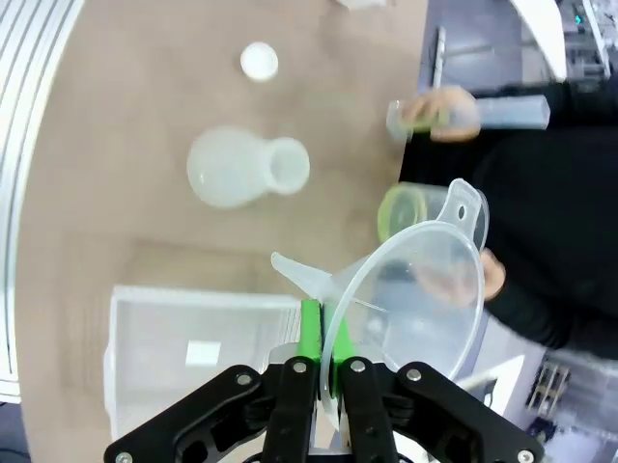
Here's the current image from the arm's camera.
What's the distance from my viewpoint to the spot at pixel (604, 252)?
Maybe 16 inches.
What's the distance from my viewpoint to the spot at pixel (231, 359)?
Maybe 20 inches.
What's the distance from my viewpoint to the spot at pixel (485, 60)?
Maybe 95 inches.
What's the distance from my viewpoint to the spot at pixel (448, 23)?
Maybe 79 inches.
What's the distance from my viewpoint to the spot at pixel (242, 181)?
Maybe 18 inches.
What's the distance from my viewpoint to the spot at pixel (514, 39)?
Maybe 107 inches.
